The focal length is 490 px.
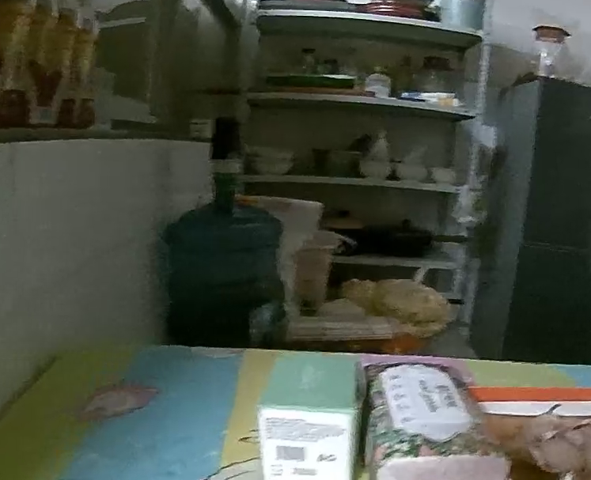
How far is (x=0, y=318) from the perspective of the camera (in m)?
0.45

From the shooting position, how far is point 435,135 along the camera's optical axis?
7.421ft

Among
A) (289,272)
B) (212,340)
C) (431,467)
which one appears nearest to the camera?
(431,467)

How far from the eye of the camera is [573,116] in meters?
1.75

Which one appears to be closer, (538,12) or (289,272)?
(289,272)

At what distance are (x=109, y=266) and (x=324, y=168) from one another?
1.50 metres

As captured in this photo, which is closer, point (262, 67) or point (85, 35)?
point (85, 35)

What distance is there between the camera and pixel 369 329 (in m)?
1.11

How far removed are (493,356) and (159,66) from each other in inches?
71.28

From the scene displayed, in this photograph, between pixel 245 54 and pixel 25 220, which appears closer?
pixel 25 220

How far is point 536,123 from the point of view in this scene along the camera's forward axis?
178.3 cm

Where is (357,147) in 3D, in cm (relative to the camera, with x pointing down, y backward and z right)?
(-44.3, -226.8, 27.5)

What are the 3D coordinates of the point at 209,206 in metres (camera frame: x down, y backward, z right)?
(-0.082, -1.118, -0.199)

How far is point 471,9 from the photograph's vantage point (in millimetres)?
1893

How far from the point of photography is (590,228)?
185.9cm

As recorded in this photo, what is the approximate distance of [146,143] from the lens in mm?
946

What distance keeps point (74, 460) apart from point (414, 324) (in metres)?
1.14

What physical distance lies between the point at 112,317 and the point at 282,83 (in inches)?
58.88

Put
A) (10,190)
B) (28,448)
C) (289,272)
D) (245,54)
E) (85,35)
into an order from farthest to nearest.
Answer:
(245,54), (289,272), (85,35), (10,190), (28,448)

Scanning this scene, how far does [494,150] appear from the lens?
7.390 ft

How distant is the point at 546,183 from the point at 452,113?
0.50 meters

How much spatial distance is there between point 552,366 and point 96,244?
0.68m

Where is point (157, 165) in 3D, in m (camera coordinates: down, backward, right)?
(-0.172, -1.027, -0.301)
